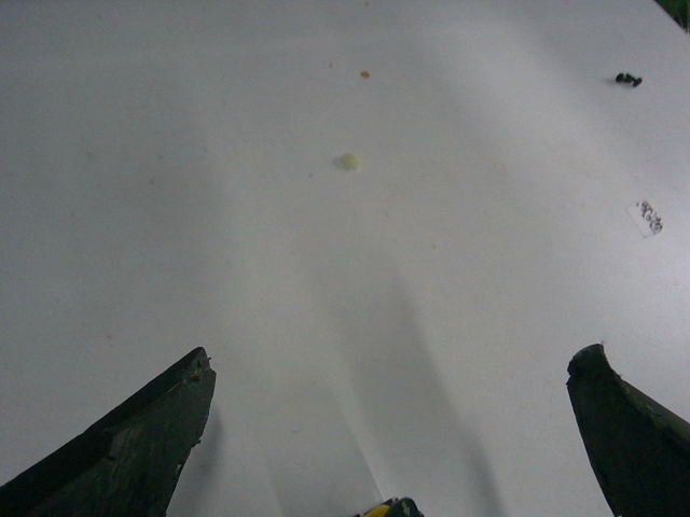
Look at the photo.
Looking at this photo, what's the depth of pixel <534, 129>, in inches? Around 9.3 in.
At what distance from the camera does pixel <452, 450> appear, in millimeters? Around 149 mm.
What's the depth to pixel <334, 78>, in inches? Around 8.8 in.
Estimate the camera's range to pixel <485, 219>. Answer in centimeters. Around 19.9 cm.
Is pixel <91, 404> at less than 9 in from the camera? Yes.
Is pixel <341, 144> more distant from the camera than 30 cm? No.
